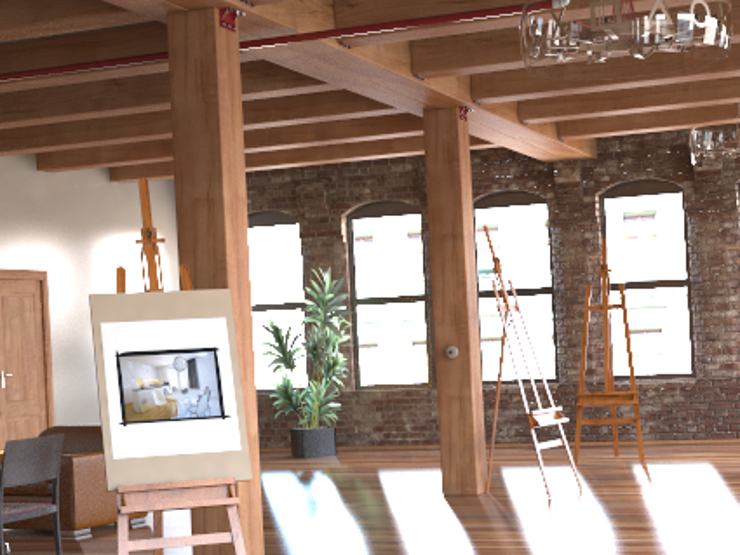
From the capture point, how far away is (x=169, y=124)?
13.2 meters

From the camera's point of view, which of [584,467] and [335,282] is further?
[335,282]

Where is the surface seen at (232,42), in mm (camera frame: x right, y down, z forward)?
(-747, -1272, 8348)

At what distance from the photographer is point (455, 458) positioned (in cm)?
1225

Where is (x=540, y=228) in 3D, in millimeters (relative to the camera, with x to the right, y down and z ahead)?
(1881, -538, 17201)

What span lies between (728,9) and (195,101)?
127 inches

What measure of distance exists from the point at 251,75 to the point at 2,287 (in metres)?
4.56

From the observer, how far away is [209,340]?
7.45m

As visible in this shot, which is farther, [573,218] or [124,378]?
[573,218]

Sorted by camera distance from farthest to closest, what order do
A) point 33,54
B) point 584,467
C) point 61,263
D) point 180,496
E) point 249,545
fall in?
point 61,263
point 584,467
point 33,54
point 249,545
point 180,496

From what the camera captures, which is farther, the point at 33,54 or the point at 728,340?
the point at 728,340

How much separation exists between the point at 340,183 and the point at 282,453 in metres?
3.18

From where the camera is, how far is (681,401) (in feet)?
54.0

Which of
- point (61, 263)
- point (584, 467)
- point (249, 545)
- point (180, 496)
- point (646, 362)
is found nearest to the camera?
point (180, 496)

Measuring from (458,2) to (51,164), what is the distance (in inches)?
279

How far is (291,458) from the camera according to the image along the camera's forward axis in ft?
55.4

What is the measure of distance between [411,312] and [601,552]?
8.95m

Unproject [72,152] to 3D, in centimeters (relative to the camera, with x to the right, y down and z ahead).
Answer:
(-295, -124, 1519)

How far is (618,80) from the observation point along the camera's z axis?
11.9m

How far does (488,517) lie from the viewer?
1072cm

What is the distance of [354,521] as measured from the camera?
1086cm

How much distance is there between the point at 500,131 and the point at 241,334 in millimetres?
6259

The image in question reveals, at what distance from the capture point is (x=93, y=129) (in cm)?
1344
